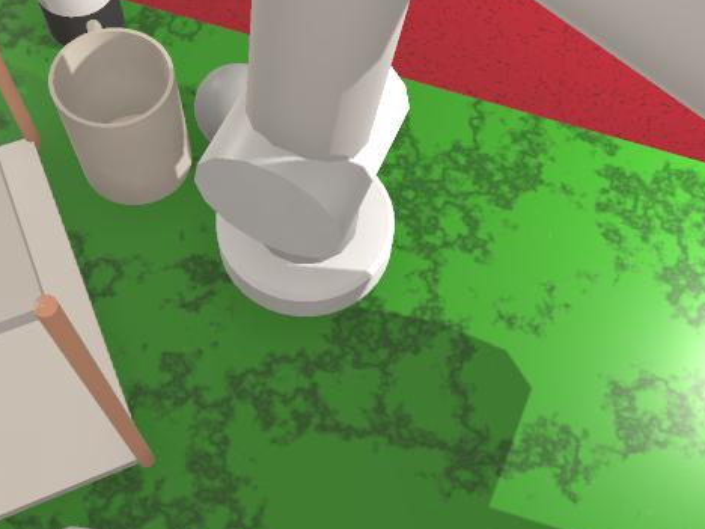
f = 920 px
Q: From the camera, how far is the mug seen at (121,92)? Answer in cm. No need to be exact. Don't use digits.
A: seventy centimetres
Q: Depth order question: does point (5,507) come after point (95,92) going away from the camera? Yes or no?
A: no
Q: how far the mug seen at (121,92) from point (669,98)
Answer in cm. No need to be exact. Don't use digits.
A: seventy-one centimetres
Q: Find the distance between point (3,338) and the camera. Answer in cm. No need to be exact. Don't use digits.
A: sixty-four centimetres
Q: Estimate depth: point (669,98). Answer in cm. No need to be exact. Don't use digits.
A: one hundred twelve centimetres
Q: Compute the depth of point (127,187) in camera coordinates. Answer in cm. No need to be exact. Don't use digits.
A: sixty-eight centimetres
